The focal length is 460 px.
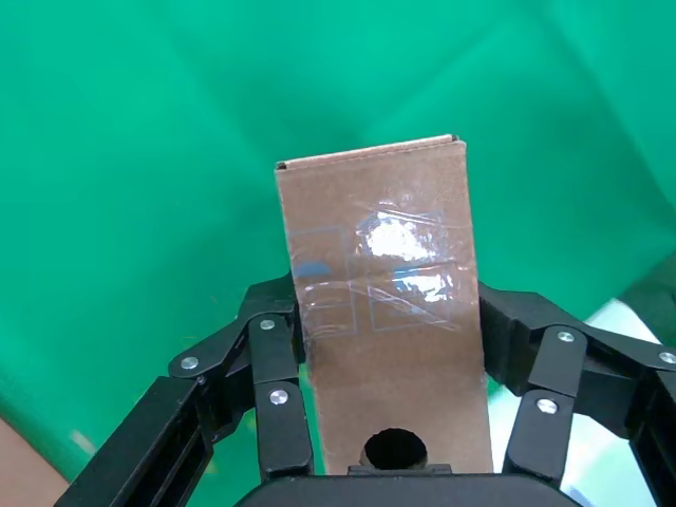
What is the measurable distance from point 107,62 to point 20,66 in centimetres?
5.6

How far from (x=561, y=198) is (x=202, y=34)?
1.079 feet

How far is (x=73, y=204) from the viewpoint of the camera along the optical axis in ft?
1.121

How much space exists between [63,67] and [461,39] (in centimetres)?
29.8

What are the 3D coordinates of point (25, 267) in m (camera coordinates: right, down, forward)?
(-0.234, 0.011, 0.344)

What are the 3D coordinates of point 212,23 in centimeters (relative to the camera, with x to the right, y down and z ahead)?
(-9.1, -16.7, 33.5)

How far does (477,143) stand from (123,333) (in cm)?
33.2

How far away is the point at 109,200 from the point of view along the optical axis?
0.346 meters

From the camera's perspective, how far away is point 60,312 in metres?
0.356

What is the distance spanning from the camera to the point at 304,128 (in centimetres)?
36.2

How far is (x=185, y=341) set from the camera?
37.9 centimetres

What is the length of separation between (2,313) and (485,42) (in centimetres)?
43.4

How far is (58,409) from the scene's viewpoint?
1.221 ft

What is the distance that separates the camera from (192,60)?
0.337m

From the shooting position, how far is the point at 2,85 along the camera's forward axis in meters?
0.318

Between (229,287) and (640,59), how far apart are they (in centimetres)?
40.8

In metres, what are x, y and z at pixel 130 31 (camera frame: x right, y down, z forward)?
(-0.147, -0.157, 0.326)

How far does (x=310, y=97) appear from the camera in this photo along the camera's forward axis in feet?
1.174
